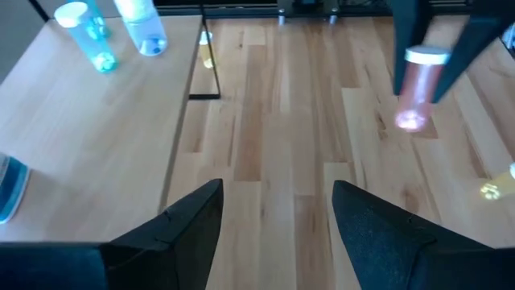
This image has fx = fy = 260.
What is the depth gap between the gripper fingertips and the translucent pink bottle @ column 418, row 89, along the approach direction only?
around 3.6 in
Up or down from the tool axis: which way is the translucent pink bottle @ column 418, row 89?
up
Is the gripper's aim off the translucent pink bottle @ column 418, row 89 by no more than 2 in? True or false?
false
